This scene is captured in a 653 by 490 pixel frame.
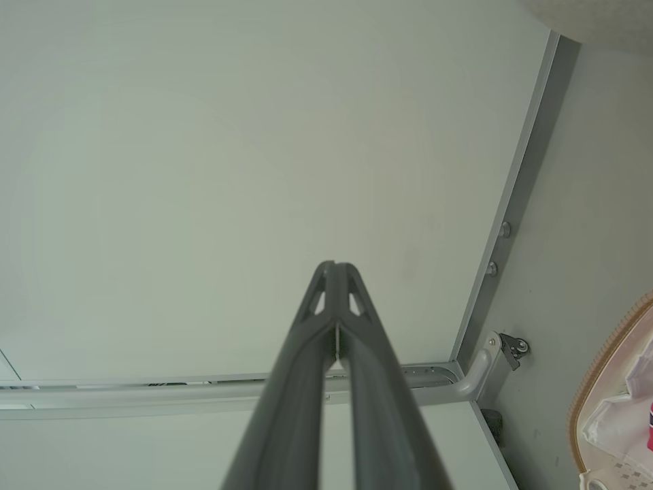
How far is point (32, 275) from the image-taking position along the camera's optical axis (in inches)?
26.40

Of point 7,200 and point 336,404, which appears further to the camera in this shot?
point 336,404

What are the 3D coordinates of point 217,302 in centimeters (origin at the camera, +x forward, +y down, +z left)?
(76.0, 13.2, 24.9)

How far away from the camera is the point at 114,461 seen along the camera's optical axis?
64.5cm

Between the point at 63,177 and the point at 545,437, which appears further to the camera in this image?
the point at 545,437

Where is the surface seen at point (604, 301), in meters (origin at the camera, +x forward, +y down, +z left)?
(0.536, 0.094, -0.457)

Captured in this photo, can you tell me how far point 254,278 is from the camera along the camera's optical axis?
740 mm

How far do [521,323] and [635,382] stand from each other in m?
0.383

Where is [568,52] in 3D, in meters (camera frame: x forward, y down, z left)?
(0.588, -0.351, -0.443)

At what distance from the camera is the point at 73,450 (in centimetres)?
65.3

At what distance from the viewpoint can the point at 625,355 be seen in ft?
1.215

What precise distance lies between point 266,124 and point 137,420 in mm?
688

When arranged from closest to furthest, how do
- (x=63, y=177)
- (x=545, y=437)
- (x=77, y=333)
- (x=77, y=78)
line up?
1. (x=77, y=78)
2. (x=63, y=177)
3. (x=545, y=437)
4. (x=77, y=333)

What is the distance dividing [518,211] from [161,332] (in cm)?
88.0

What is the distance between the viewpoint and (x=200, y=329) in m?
0.796

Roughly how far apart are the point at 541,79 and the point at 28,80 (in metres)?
0.857

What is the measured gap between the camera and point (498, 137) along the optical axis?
2.048ft

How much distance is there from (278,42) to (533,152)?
55.8cm

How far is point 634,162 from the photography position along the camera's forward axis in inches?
18.90

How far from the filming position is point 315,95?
0.566 m

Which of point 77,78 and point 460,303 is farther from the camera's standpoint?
point 460,303

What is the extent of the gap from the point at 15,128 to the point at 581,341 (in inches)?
41.05

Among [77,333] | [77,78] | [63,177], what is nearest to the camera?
[77,78]
